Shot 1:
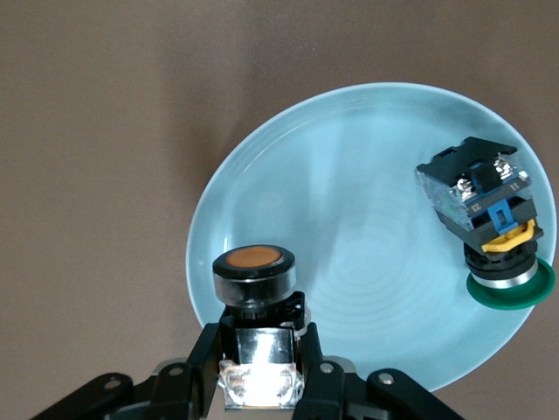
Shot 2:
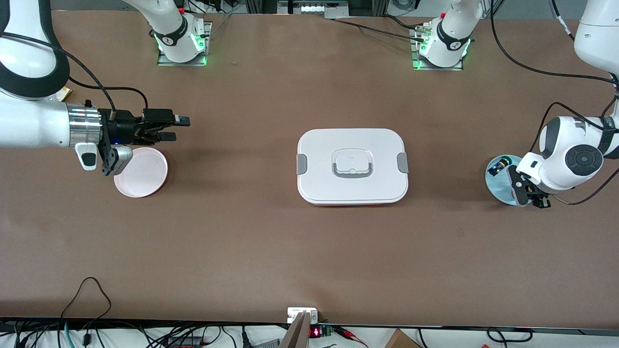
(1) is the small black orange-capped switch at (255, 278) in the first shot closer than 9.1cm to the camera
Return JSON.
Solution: {"answer": false}
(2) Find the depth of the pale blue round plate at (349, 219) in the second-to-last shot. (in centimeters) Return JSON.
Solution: {"answer_cm": 17.8}
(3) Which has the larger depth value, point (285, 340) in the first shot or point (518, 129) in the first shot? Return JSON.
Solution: {"answer": "point (518, 129) in the first shot"}
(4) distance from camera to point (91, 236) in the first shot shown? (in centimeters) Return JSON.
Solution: {"answer_cm": 18.1}
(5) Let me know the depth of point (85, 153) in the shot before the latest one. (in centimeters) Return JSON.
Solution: {"answer_cm": 16.5}
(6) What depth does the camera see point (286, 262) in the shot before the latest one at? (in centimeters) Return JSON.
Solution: {"answer_cm": 13.9}
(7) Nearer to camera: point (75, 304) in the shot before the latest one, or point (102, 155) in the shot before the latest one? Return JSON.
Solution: {"answer": "point (102, 155) in the shot before the latest one"}
